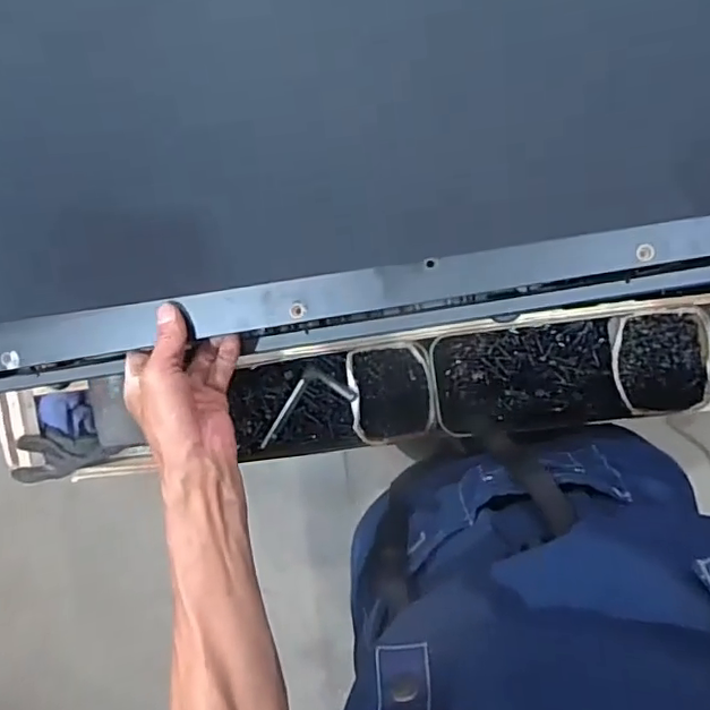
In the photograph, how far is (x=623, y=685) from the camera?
0.967 feet

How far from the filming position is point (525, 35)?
1.653ft

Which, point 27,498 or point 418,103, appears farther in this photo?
point 27,498

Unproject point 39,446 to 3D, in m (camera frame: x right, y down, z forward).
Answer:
(-0.447, 0.130, 0.890)

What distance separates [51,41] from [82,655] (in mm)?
1616

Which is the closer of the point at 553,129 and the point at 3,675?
the point at 553,129

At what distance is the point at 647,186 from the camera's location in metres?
0.498

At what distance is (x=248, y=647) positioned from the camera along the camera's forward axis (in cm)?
43.9

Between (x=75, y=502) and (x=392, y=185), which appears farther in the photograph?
(x=75, y=502)

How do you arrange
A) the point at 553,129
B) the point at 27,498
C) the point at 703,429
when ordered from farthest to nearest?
1. the point at 27,498
2. the point at 703,429
3. the point at 553,129

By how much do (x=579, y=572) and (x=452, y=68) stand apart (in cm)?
39.2

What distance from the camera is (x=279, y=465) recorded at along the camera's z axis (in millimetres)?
1438

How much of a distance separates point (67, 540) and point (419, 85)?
1491 millimetres

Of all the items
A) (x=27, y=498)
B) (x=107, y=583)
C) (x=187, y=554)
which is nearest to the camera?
(x=187, y=554)

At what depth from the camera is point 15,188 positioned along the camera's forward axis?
21.00 inches

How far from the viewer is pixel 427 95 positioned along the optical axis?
1.757 feet

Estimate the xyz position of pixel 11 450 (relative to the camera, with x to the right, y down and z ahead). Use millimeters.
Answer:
(-480, 133, 878)

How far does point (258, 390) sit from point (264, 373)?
24 millimetres

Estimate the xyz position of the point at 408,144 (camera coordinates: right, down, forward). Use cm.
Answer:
(4.5, -17.9, 54.8)

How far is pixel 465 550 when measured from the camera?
48.9 centimetres

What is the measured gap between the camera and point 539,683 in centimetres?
31.4

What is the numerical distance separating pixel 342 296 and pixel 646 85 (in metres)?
0.272

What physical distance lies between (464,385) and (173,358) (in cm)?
45.0
